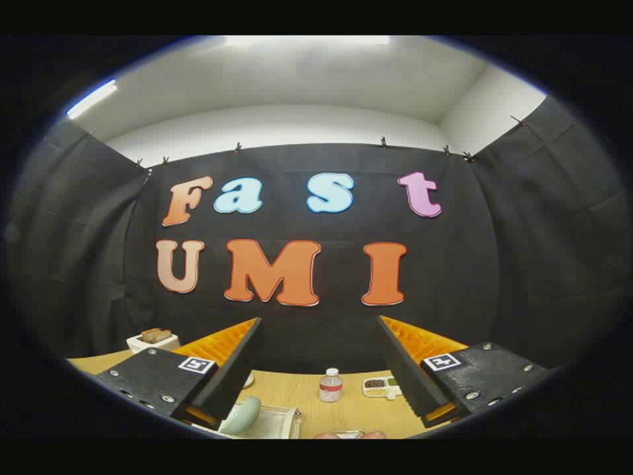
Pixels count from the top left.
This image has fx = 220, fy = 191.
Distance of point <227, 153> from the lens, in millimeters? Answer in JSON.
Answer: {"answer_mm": 847}
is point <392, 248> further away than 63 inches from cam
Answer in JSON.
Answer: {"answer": false}
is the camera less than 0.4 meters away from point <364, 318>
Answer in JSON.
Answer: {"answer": false}
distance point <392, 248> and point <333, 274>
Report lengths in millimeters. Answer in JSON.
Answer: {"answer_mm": 224}
